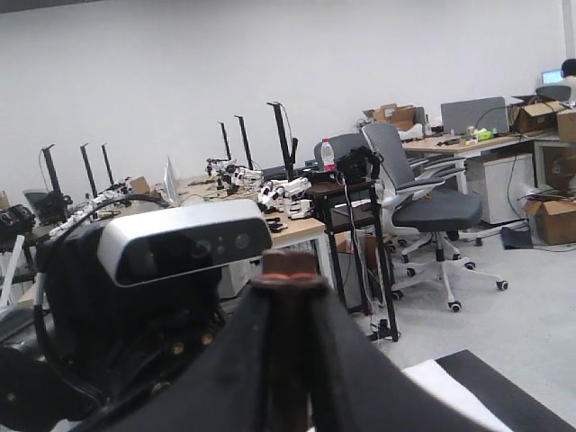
Query: What's the camera's distance to the surface at (237, 229)?
Result: Along the camera's viewing axis, the surface at (237, 229) is 0.20 meters out.
Query: Going by depth from the camera, is the surface at (405, 38) the nearer one relative to the surface at (106, 401)?
Result: Nope.
Query: How far away does the surface at (275, 54) sit from the point where this was shot?
Result: The camera depth at the surface at (275, 54) is 4.16 meters.
Query: Give me the depth of the surface at (252, 13).
Result: The surface at (252, 13) is at a depth of 4.06 meters.
Query: For my depth test, please say which of the surface at (130, 169) and the surface at (481, 45) is the farther object.
Result: In terms of distance to the camera, between the surface at (130, 169) and the surface at (481, 45) the larger belongs to the surface at (481, 45).
Query: Using depth, how far is the surface at (106, 401) from the surface at (252, 13)?
Result: distance from the surface at (106, 401) to the surface at (252, 13) is roughly 4.23 meters
